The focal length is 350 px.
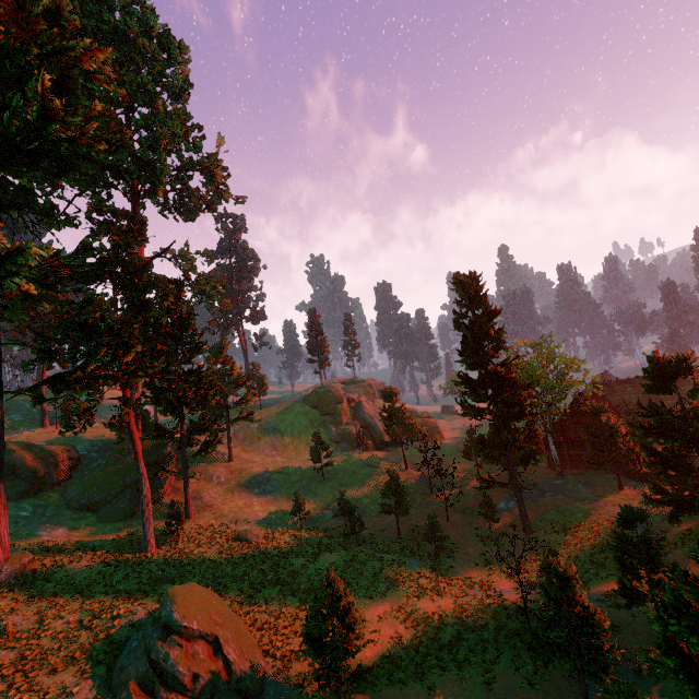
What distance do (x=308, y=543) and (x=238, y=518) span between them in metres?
8.46

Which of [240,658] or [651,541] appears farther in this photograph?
[651,541]

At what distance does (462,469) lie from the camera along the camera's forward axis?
48938 mm

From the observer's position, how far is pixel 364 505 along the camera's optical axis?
39.9 meters

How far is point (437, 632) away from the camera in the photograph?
66.4 feet

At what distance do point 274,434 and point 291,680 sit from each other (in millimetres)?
40992

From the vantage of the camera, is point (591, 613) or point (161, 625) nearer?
point (591, 613)

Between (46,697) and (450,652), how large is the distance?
17.9m

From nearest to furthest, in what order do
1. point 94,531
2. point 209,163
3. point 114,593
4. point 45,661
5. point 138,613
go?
1. point 45,661
2. point 138,613
3. point 114,593
4. point 94,531
5. point 209,163

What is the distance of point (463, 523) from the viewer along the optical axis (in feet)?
116

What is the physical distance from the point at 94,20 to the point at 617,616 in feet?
211

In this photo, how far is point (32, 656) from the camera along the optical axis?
14.8 meters

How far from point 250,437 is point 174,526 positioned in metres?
23.5

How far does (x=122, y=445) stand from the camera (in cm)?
3975

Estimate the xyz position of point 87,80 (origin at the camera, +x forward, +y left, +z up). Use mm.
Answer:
(29938, 22406, 23061)

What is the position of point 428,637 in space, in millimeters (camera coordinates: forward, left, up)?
(19906, -4510, -16392)

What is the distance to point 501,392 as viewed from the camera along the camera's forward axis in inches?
1291

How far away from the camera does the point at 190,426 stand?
37.2m

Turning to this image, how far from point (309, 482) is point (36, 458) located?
28.5 m

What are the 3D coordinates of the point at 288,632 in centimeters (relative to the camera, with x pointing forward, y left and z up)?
(2022, 351, -1640)

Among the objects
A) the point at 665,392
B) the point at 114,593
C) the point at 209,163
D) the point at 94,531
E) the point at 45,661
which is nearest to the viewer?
the point at 45,661

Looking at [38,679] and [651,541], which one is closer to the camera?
[38,679]

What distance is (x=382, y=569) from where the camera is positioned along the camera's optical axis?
2681cm
